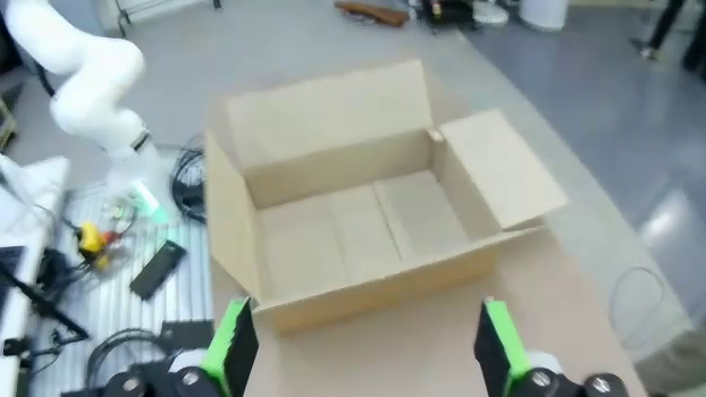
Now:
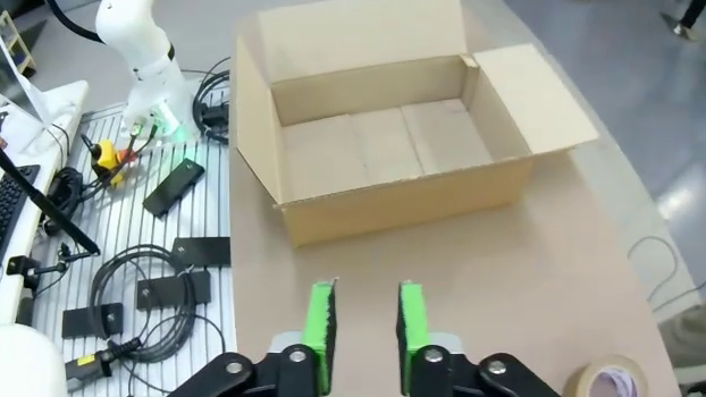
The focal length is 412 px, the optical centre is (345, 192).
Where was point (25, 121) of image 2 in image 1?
[8, 201]
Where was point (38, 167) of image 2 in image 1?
[24, 248]
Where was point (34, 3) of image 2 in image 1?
[13, 63]
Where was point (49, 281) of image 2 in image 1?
[44, 363]
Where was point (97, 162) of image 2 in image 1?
[82, 245]
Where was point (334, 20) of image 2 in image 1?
[301, 107]
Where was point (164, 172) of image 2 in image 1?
[148, 254]
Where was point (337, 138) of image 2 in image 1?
[312, 221]
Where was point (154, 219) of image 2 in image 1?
[142, 302]
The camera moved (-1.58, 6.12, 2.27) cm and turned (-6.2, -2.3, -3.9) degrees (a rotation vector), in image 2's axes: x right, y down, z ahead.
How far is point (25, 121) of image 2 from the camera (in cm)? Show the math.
In image 1: (8, 201)
Lens distortion: too large to triangulate
Depth ≈ 94.4 cm
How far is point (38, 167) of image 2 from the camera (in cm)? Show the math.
In image 1: (24, 248)
Lens distortion: too large to triangulate
Depth ≈ 83.6 cm
